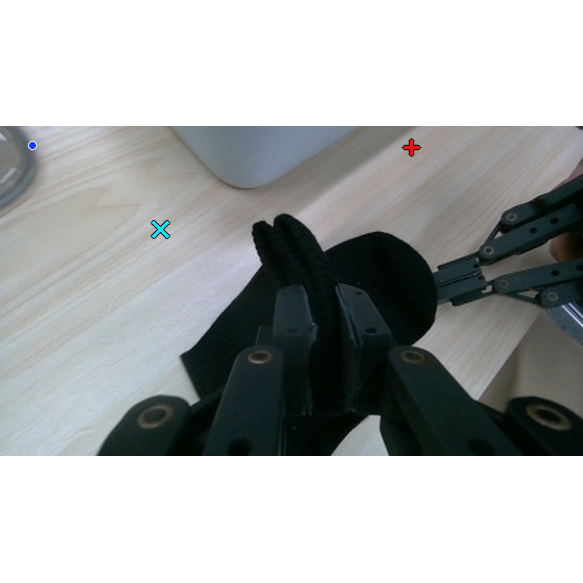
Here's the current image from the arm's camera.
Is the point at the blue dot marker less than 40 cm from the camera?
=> Yes
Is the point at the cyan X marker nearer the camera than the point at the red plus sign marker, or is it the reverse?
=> When the point at the cyan X marker and the point at the red plus sign marker are compared by distance to the camera, the closer is the point at the cyan X marker.
